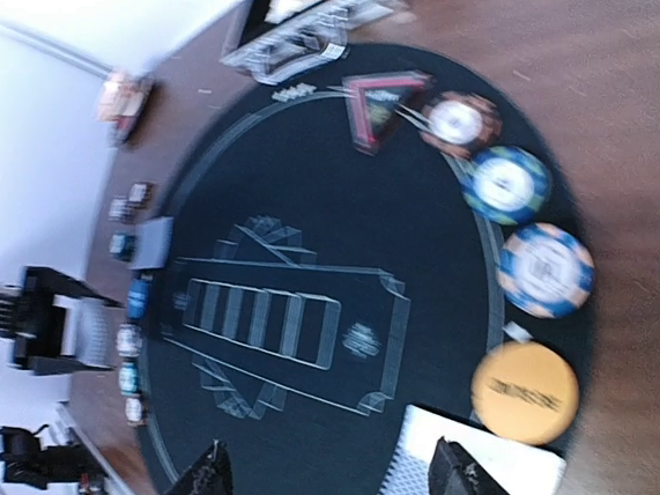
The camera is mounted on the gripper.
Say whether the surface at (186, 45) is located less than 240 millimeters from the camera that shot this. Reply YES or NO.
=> NO.
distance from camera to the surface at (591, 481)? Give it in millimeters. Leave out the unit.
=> 133
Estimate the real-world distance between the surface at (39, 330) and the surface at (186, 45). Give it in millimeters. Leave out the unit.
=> 522
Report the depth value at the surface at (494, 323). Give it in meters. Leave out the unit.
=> 0.185
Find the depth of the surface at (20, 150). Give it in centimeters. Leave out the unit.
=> 59.8
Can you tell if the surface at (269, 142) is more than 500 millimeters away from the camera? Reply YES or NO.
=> NO.
